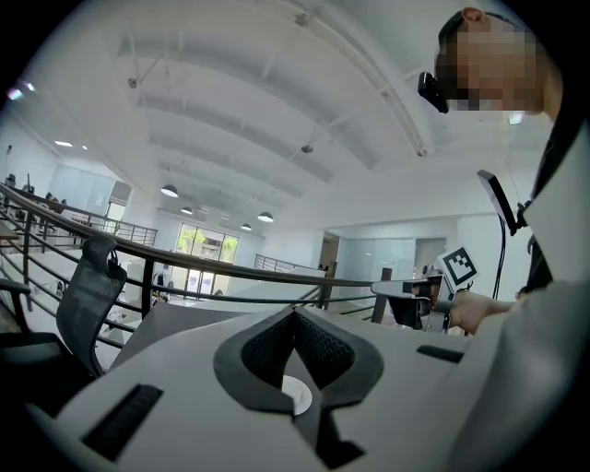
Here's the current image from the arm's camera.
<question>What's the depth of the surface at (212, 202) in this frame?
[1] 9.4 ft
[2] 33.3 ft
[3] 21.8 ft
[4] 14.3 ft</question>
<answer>3</answer>
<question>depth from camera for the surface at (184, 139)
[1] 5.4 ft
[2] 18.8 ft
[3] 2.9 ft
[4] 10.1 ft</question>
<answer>4</answer>
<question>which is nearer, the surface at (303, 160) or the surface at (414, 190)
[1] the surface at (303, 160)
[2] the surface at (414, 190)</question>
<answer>2</answer>
